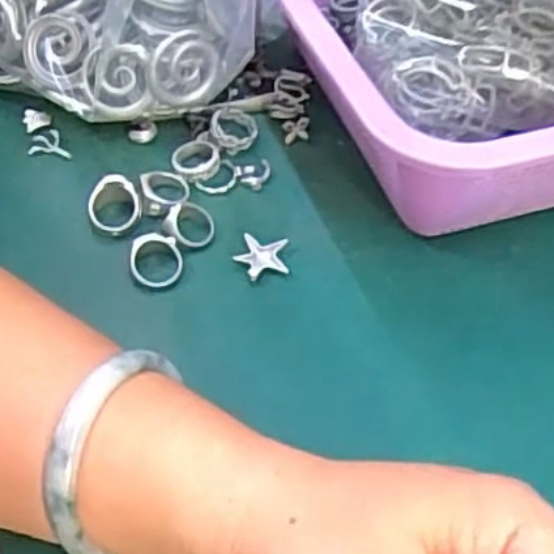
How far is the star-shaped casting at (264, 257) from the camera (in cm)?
36.6
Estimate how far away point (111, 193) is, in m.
0.371
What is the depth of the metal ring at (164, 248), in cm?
36.6
